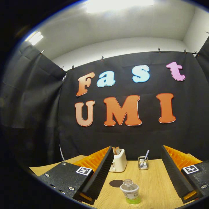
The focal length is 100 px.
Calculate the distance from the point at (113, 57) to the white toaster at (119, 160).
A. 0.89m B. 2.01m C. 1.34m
C. 1.34m
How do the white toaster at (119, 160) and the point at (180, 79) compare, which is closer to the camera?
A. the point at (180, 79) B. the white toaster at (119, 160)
B. the white toaster at (119, 160)
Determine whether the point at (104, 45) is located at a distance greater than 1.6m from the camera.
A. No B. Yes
B. Yes
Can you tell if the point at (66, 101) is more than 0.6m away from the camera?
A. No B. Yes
B. Yes
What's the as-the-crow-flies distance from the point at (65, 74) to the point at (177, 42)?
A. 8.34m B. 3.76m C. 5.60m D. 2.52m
D. 2.52m
